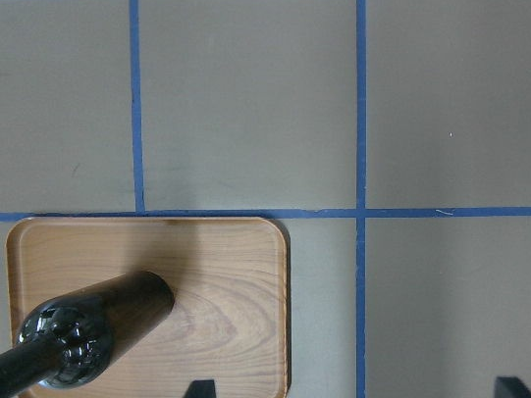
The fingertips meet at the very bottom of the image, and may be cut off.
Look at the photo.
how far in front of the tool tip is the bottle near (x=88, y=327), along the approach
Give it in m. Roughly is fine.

0.19 m

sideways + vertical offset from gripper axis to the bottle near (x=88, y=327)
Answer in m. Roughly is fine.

0.19 m left, 0.04 m down

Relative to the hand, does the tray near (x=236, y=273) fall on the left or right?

Left

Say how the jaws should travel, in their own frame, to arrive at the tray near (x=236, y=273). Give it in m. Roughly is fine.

0.10 m left, 0.03 m down, 0.34 m forward

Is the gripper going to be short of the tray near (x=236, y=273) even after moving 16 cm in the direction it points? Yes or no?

Yes

